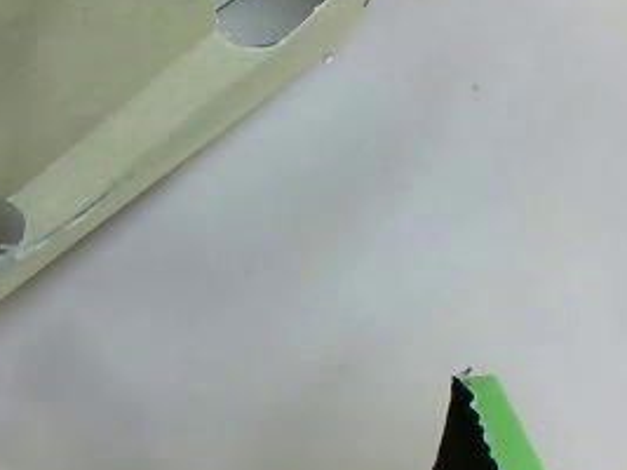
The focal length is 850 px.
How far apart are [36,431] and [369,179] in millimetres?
120

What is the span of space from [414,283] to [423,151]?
3.7cm

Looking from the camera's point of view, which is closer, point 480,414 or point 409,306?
point 480,414

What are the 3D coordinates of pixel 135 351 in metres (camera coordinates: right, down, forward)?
(-0.050, 0.033, 0.235)

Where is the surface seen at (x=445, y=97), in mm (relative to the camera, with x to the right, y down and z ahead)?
(39, -39, 242)

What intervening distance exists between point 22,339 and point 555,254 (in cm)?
15.6

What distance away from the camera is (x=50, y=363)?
0.766 ft

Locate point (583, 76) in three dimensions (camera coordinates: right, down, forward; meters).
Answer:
(0.082, -0.046, 0.244)

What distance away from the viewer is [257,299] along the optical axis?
237 mm

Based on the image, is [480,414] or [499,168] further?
[499,168]

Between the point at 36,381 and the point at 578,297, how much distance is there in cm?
15.9

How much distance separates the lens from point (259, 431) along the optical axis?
236 mm

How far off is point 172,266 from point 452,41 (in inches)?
4.07

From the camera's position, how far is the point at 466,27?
0.243 m

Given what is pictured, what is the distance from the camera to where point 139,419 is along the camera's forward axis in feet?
0.769

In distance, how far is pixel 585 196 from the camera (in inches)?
9.58

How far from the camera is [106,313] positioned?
0.771 feet

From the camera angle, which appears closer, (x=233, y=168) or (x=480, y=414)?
(x=480, y=414)

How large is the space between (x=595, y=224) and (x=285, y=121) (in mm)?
96

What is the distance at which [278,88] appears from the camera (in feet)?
0.742

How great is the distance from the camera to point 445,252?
24.1 centimetres
